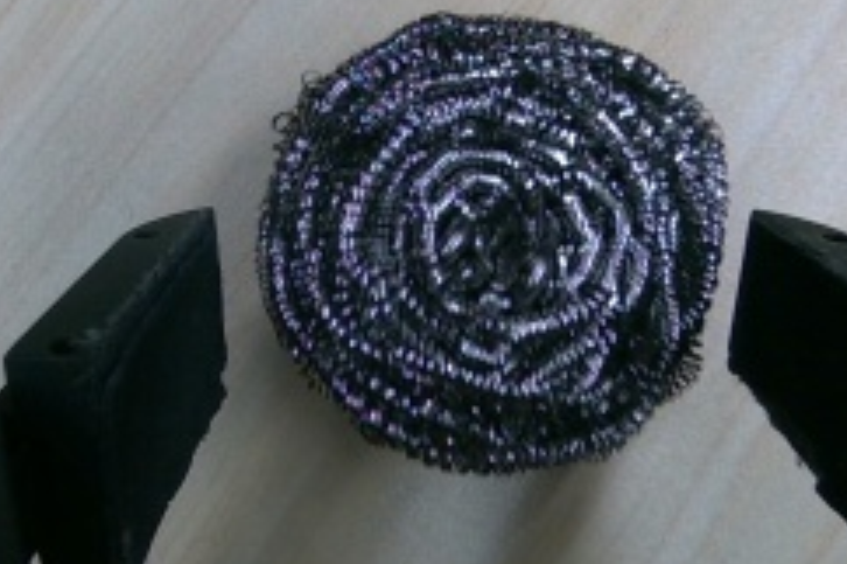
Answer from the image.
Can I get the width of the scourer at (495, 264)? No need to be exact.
about 5 cm

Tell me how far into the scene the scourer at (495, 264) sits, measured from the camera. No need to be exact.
about 8 cm

